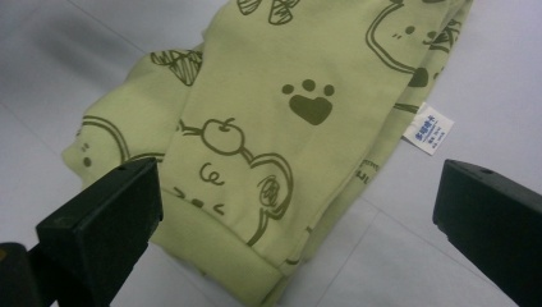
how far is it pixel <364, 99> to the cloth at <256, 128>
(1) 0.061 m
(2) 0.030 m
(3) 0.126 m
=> 1
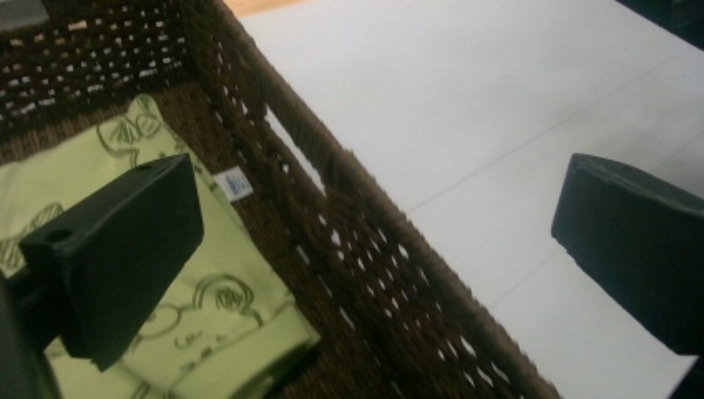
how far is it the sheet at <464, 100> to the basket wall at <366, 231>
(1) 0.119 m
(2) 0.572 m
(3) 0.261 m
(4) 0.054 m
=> 3
